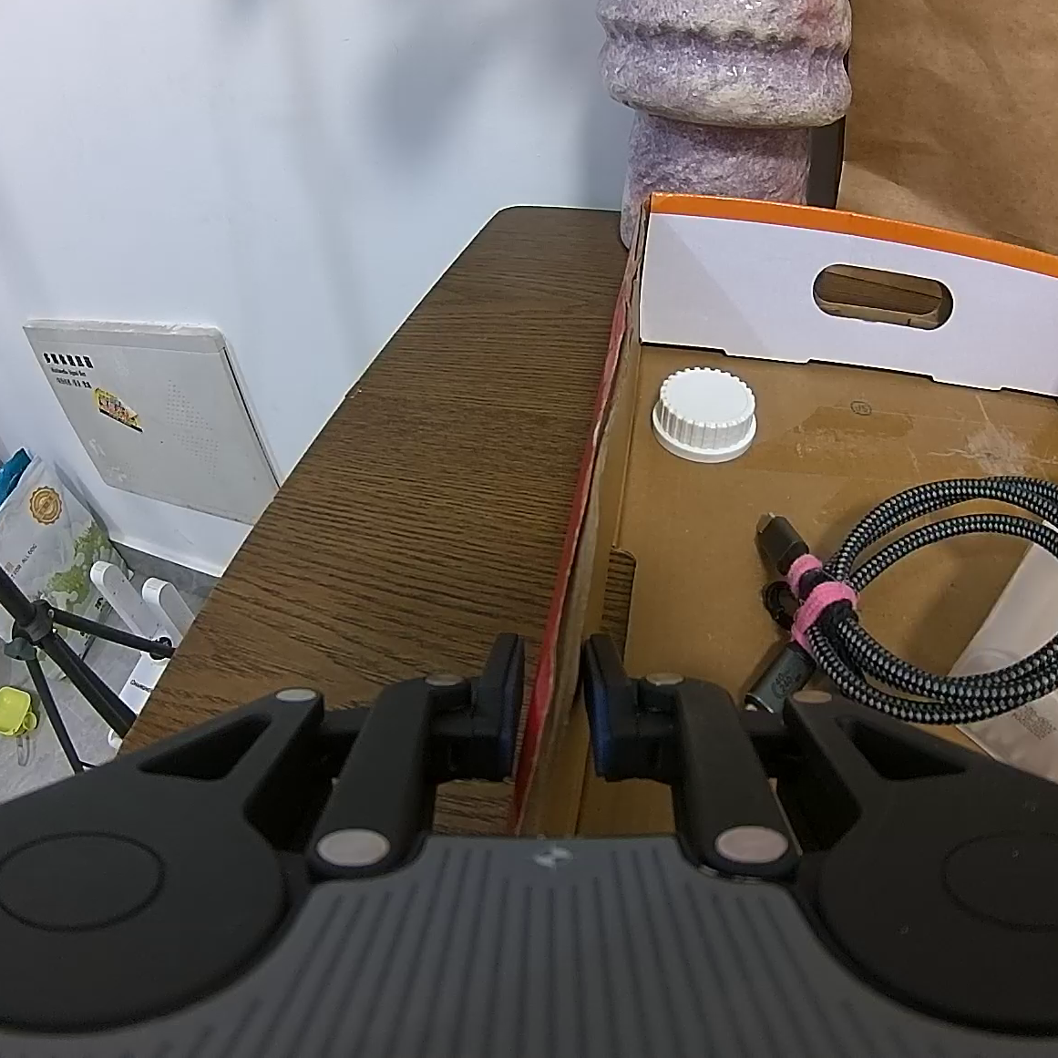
Q: Kindly provide the distance between the white cap at pixel (703, 412) and the fuzzy purple vase at pixel (724, 37).
A: 169 millimeters
Q: For a two-finger grasp, how wide is the white cap?
A: 39 millimeters
Q: What depth would a depth sensor at the camera report for the fuzzy purple vase?
A: 245 millimeters
Q: how far away is the white cap from the camera in this shot
A: 245 millimeters
